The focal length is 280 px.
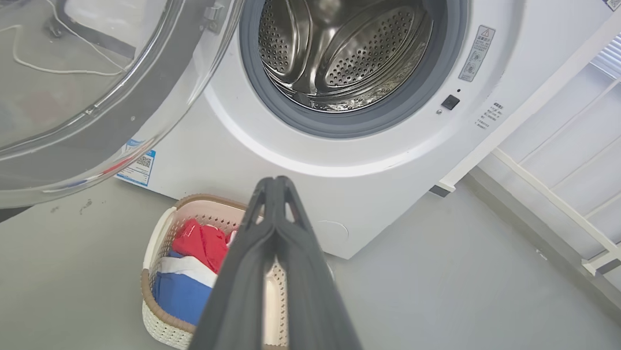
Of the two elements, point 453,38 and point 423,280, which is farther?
point 423,280

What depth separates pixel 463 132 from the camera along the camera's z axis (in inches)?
20.40

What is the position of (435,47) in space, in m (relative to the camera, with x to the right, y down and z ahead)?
(0.199, -0.203, 0.458)

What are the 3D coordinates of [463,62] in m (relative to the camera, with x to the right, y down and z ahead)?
(0.243, -0.179, 0.460)

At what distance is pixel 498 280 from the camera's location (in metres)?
1.153

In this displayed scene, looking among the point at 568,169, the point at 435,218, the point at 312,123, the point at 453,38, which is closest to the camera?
the point at 453,38

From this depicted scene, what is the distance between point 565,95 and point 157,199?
80.17 inches

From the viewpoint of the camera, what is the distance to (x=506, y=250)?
137.2 centimetres

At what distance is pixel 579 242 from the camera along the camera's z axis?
1.708 meters

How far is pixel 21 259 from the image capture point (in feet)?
1.387

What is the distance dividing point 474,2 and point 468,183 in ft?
5.182

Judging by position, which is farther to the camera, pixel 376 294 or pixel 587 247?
pixel 587 247

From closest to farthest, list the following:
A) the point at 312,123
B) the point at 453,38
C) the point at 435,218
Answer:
the point at 453,38 → the point at 312,123 → the point at 435,218

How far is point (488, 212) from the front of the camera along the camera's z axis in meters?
1.613

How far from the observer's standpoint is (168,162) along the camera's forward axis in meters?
0.552

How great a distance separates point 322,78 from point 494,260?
41.88 inches

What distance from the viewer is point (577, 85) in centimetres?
152.6

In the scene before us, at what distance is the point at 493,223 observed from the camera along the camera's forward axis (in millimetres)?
1526

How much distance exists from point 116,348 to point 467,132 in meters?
0.682

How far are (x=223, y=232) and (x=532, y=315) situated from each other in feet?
3.922

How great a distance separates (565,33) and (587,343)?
53.43 inches

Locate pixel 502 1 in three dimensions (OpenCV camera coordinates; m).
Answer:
(0.272, -0.246, 0.402)

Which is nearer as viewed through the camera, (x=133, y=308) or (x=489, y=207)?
(x=133, y=308)
